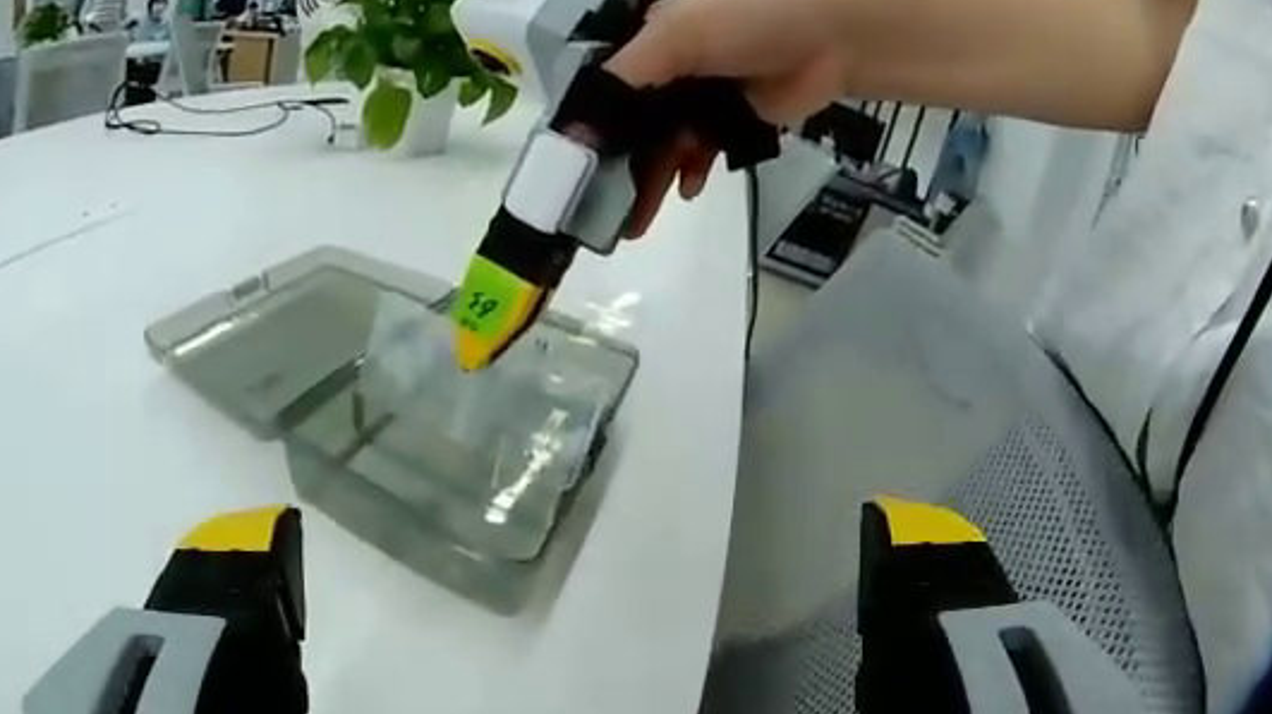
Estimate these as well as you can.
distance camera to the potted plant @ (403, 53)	0.598 meters.
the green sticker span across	0.022 meters.
